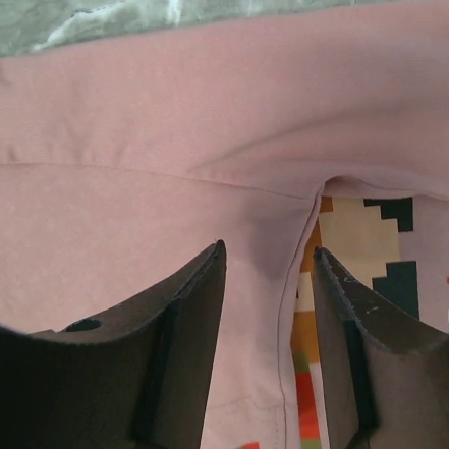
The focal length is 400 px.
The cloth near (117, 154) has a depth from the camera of 17.9 centimetres.
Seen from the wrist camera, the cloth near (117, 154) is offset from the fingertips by 7.0 centimetres left.
